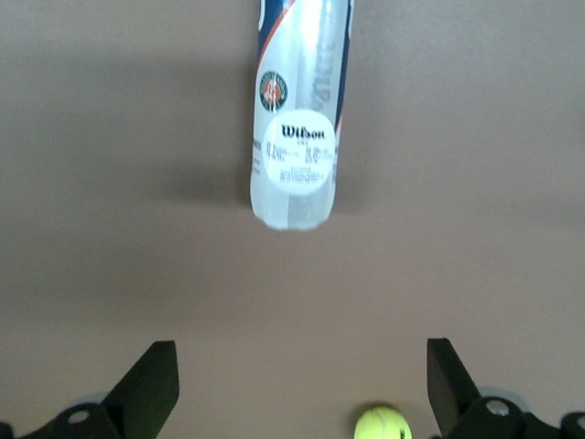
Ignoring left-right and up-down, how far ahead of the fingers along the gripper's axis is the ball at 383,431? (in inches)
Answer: 11.1 inches
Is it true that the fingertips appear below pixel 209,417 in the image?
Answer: No
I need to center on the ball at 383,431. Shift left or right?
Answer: Right
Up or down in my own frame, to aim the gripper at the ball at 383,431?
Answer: Down
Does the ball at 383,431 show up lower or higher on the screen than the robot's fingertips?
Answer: Lower
